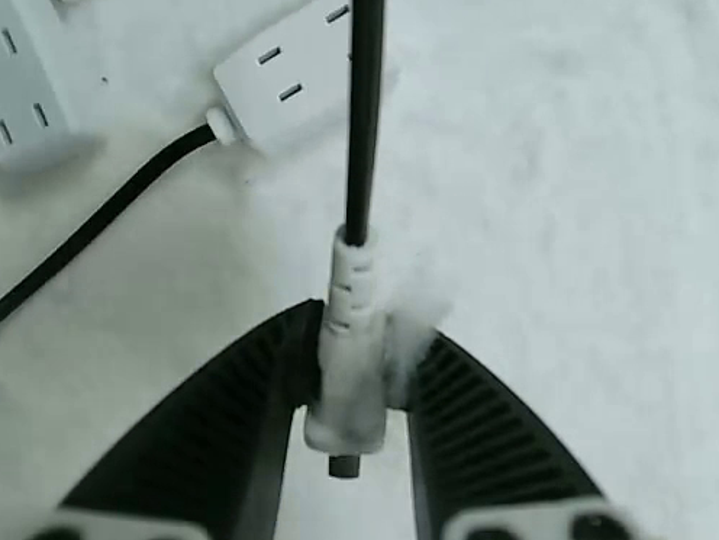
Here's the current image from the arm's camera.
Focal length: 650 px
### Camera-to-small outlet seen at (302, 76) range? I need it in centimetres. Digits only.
17.7

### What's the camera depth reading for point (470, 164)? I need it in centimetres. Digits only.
19.1

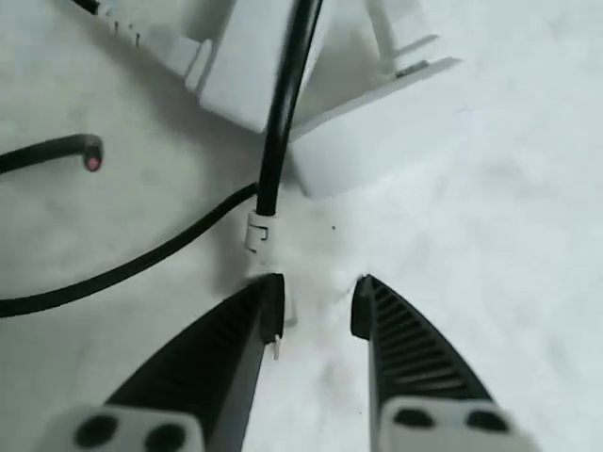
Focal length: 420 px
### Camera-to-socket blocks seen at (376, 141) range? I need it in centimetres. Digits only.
11.2

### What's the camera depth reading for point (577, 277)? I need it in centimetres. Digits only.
14.2

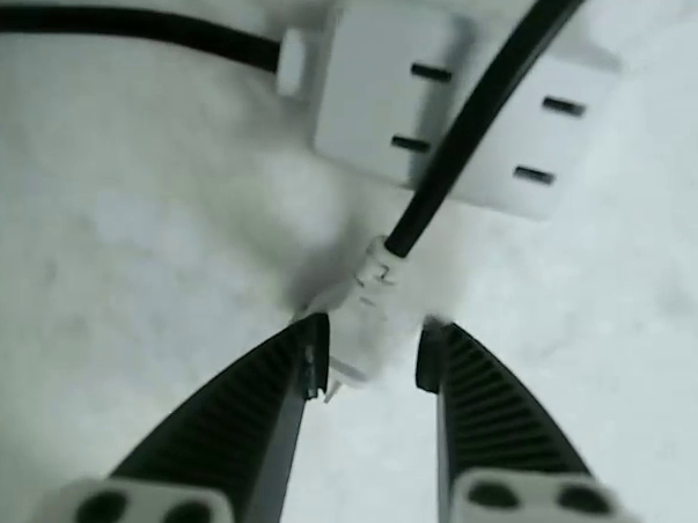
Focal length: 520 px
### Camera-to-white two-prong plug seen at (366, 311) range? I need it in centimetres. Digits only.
11.7

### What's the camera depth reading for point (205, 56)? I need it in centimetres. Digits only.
10.0

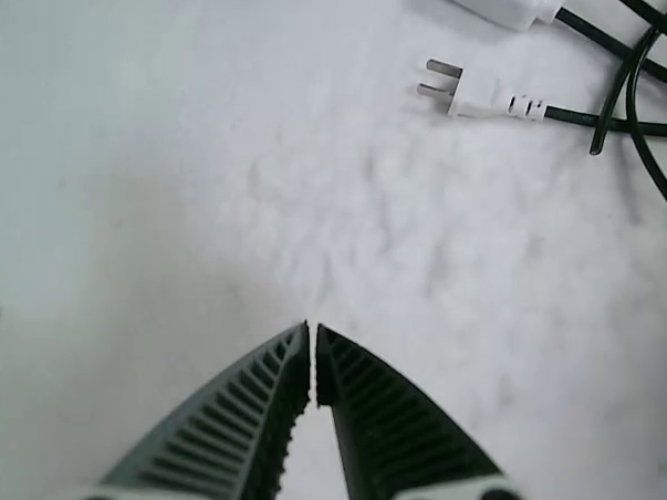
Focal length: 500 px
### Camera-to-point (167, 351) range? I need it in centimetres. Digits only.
19.8

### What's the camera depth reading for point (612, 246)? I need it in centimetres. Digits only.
18.5

